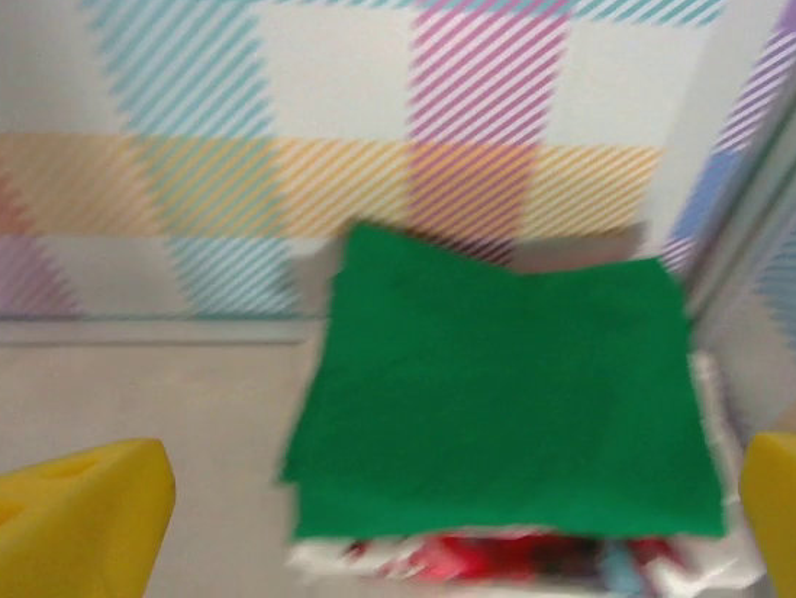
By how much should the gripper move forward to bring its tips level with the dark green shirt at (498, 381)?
About 21cm.
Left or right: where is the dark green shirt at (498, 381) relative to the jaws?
The dark green shirt at (498, 381)? right.
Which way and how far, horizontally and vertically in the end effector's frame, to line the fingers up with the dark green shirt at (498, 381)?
Shift 3cm right and 15cm down.
